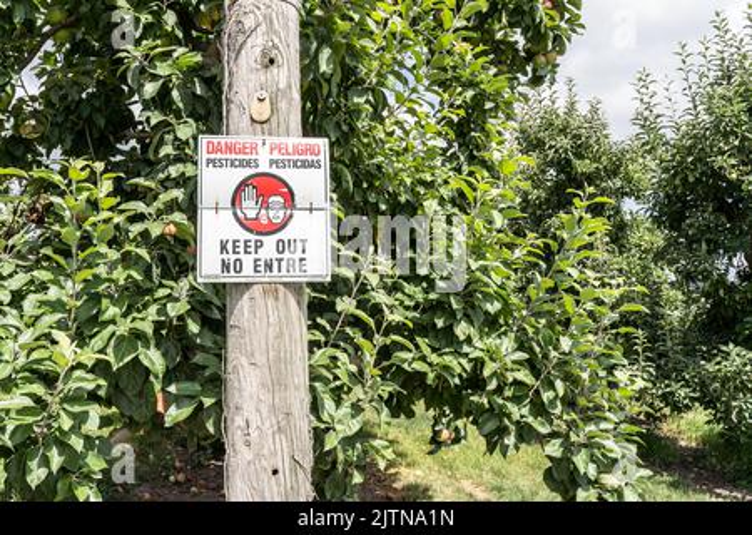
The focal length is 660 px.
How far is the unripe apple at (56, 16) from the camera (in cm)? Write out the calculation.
Edge pixels: (45, 15), (68, 15)
Real size ≈ 11.8 cm
Apparent size = 68 - 45 = 23 px
Depth = focal length × real size / apparent size = 660 × 11.8 / 23 = 338.6 cm
